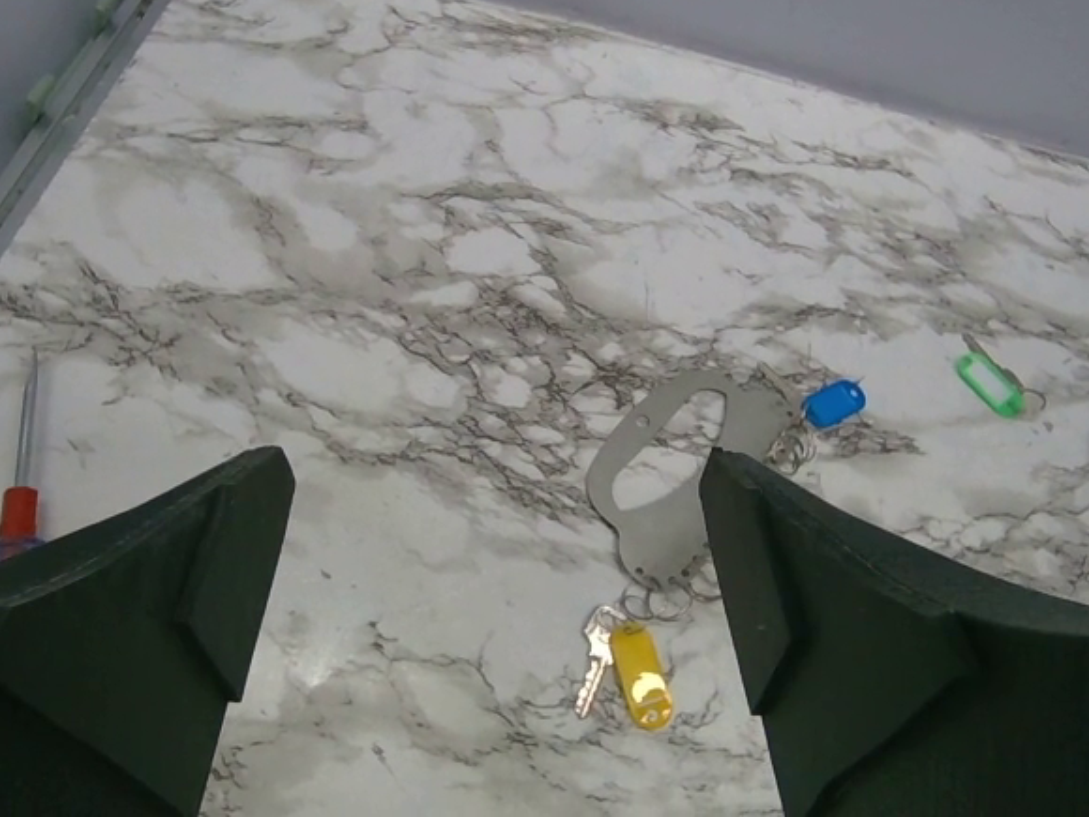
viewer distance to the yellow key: 35.3 centimeters
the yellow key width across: 2.2 centimeters
